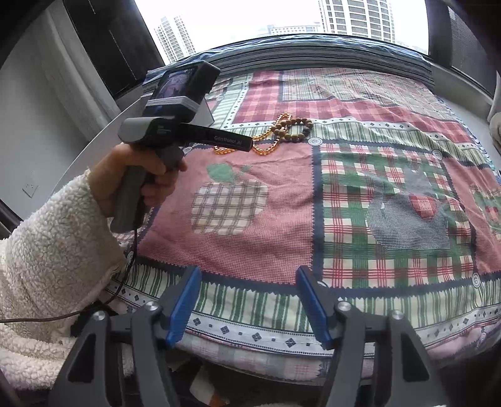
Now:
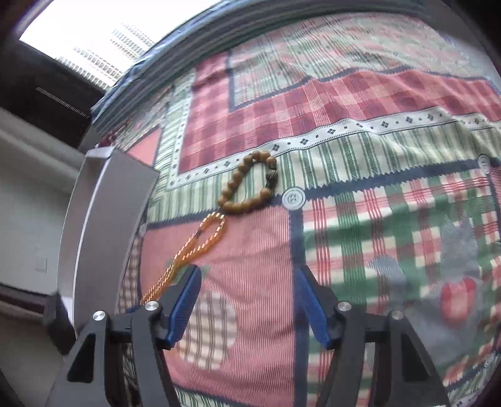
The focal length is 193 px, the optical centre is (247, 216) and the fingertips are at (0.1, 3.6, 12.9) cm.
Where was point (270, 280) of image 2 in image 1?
[297, 172]
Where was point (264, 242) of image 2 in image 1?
[295, 155]
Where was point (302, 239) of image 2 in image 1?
[319, 155]
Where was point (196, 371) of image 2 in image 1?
[213, 239]
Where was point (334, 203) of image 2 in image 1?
[338, 146]
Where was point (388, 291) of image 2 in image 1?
[372, 185]
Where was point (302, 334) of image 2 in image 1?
[319, 204]
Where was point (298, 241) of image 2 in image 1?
[317, 156]
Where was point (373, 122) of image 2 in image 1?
[365, 122]
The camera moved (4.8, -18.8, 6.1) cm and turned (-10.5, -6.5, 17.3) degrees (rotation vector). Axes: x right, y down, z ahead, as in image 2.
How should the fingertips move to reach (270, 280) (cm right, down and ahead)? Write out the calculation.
Match in image 1: (297, 172)
Lens distortion: small
Without the rotation = (297, 172) rotated by (10.5, 6.5, -17.3) degrees = (302, 113)
Parallax in y = 113 - 280 = -167 px
Pixels from centre = 113 - 216 = -103 px
Depth = (focal length * move down - pixels from centre * move ahead) / parallax = (193 * (-18.8) - (-103) * 6.1) / (-167) = (-3628.4 - (-628.3)) / (-167) = -3000.1 / (-167) = 18.0 cm
Right of the camera ≈ 2.3 cm
Down from the camera ≈ 6.3 cm
Offset = (right, down, depth) - fingertips = (2.3, 6.3, 18.0) - (0.1, 3.6, 12.9) = (2.2, 2.7, 5.1) cm
Between the fingers? no
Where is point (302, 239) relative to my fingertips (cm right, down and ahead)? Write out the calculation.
Match in image 1: (319, 155)
Lens distortion: too large to triangulate
Depth ≈ 16.8 cm
Right of the camera = (x - centre x) * depth / focal length = (302 - 247) * 16.8 / 193 = 4.8 cm
Down from the camera = (y - centre y) * depth / focal length = (239 - 216) * 16.8 / 193 = 2.0 cm
Offset = (right, down, depth) - fingertips = (4.8, 2.0, 16.8) - (0.1, 3.6, 12.9) = (4.7, -1.6, 3.9) cm
Between the fingers? no
